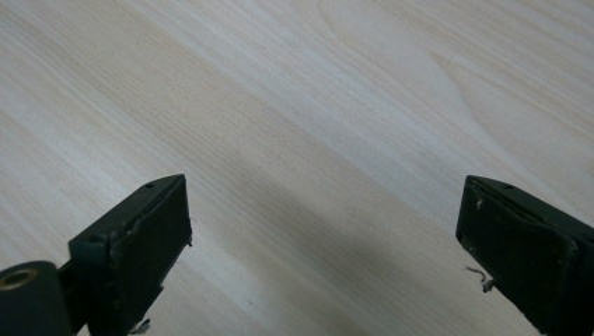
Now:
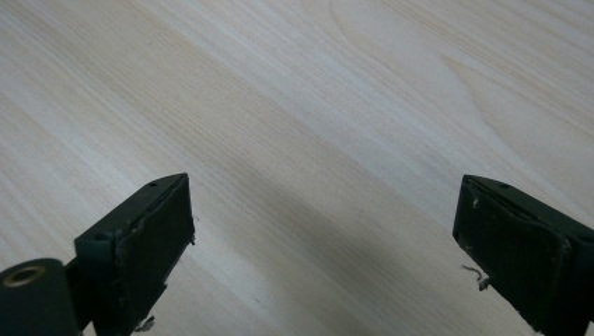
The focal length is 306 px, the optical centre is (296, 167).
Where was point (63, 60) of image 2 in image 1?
[47, 61]
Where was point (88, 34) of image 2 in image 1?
[73, 33]
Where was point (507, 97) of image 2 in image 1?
[497, 94]
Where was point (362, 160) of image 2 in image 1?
[353, 159]
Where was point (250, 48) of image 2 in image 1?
[239, 47]
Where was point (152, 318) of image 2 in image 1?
[147, 321]
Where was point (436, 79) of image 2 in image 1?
[426, 76]
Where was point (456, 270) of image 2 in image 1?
[448, 268]
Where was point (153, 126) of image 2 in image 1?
[141, 127]
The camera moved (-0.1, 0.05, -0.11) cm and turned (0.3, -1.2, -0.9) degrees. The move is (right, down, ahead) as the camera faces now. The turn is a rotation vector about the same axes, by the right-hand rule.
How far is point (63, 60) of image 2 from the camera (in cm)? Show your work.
In image 1: (47, 61)
Lens distortion: small
Corrected for the turn = (47, 61) rotated by (-0.3, 1.2, 0.9) degrees = (60, 61)
Shift in x = 60 - 63 = -3 px, too small to triangulate
Estimated depth ≈ 16.1 cm
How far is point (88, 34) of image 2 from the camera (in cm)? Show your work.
In image 1: (73, 33)
Lens distortion: small
Corrected for the turn = (73, 33) rotated by (-0.3, 1.2, 0.9) degrees = (85, 33)
Shift in x = 85 - 88 = -3 px, too small to triangulate
Estimated depth ≈ 16.3 cm
